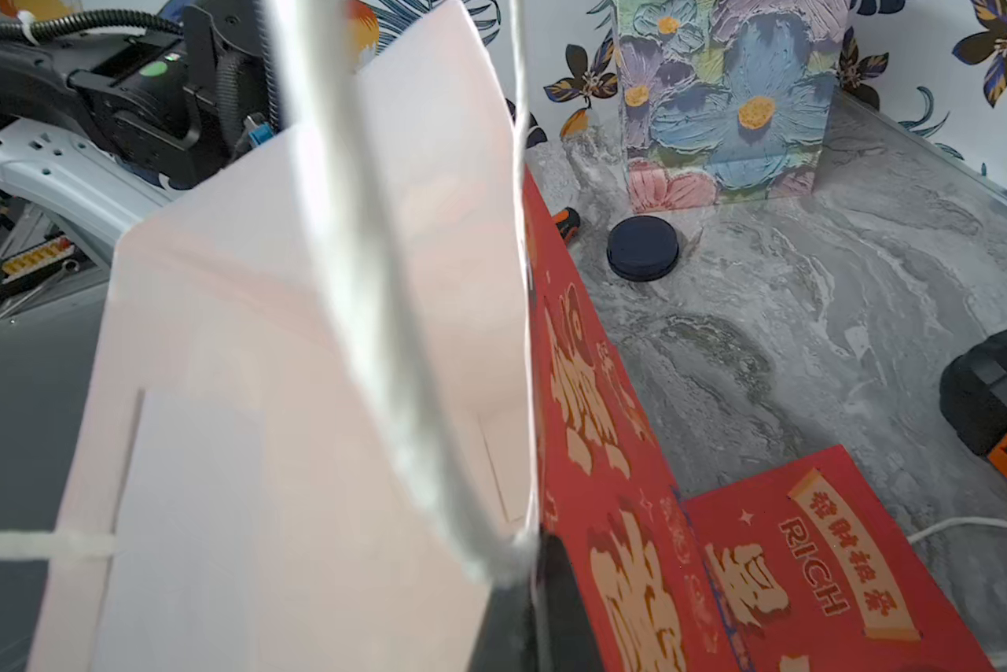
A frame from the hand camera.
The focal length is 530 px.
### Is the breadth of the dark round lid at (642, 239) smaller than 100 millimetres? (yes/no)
yes

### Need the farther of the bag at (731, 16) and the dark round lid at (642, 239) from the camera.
dark round lid

